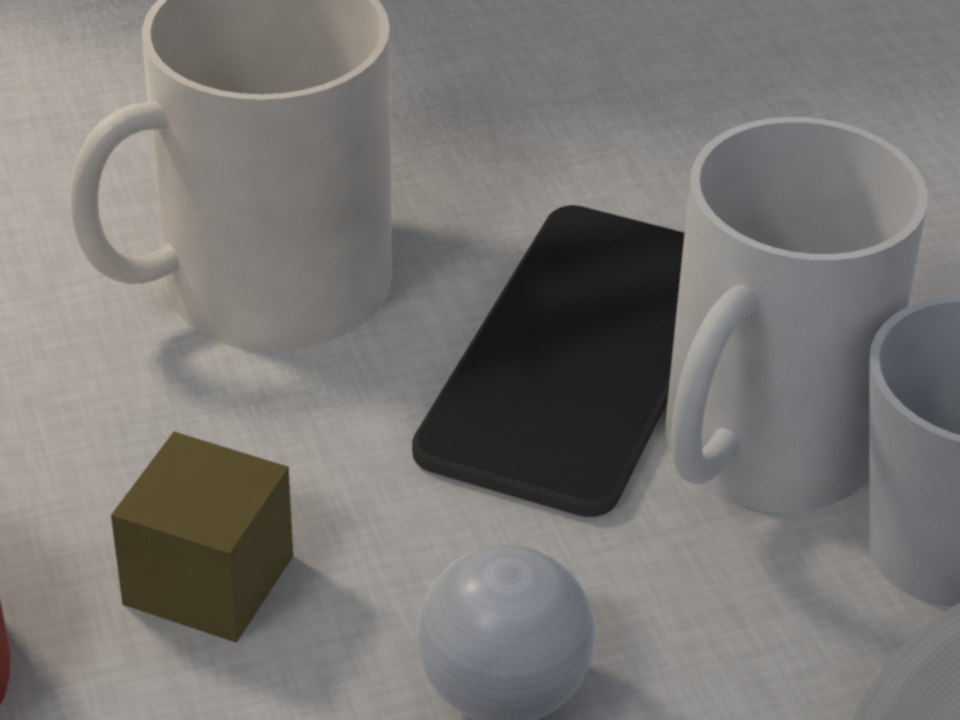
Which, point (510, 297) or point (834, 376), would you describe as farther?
point (510, 297)

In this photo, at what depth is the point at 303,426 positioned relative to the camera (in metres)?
0.801

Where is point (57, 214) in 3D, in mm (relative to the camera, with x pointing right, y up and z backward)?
(-167, 58, -890)

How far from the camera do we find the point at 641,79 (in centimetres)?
96.7

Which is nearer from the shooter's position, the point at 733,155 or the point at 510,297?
the point at 733,155

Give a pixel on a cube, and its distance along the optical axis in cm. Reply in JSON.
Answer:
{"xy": [203, 536], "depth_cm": 70.2}

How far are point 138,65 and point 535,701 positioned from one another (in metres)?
0.407

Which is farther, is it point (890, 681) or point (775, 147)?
point (775, 147)

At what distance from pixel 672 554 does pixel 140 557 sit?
0.583 ft

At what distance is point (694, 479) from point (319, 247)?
0.165 metres

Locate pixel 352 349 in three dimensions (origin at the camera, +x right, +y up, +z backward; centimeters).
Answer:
(-4.7, 0.4, -83.3)

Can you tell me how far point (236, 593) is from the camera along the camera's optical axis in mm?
712

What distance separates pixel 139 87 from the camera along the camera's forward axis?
95.6cm

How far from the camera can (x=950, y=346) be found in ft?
2.430

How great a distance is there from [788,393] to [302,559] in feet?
0.560

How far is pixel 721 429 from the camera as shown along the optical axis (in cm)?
75.8

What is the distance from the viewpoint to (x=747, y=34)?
0.995 meters

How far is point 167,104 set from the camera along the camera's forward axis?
776mm
